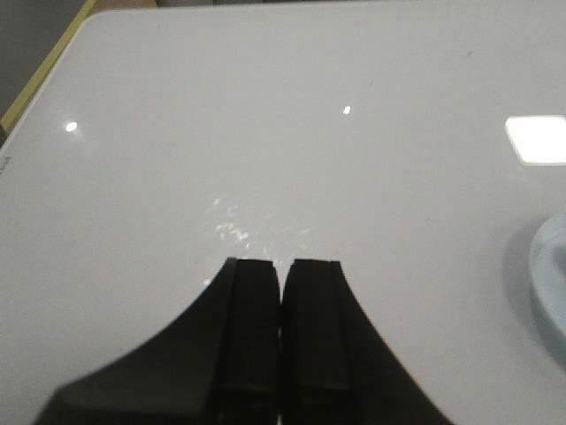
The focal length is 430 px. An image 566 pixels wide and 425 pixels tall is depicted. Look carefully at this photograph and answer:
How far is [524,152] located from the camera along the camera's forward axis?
1.654 ft

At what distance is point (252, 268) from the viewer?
0.111 metres

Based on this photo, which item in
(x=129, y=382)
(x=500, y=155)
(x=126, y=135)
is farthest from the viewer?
(x=126, y=135)

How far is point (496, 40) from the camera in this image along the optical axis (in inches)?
26.76

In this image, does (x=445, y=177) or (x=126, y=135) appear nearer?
(x=445, y=177)

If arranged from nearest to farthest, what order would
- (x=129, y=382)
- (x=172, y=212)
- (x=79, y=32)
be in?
(x=129, y=382), (x=172, y=212), (x=79, y=32)

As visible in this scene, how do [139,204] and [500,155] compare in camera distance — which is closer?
[139,204]

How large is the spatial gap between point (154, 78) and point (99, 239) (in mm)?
294

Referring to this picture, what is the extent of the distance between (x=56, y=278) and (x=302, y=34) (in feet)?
1.694

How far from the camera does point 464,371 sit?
1.107 feet

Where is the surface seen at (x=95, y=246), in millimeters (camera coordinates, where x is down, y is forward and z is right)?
(53, 430, -186)

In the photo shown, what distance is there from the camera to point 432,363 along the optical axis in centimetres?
34.2

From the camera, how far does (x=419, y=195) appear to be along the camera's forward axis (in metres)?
0.464

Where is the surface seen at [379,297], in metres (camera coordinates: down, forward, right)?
(0.092, 0.383, 0.085)

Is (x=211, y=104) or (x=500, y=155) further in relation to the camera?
(x=211, y=104)

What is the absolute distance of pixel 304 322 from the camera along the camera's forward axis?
89 millimetres

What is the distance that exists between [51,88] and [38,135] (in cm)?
10.7

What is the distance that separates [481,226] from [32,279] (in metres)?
0.433

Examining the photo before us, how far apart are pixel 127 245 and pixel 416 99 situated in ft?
1.332

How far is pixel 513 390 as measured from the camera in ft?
1.071

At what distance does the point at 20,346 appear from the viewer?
1.185 feet

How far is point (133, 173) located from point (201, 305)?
44.2cm

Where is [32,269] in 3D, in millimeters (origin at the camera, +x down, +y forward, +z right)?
(72, 414, -238)
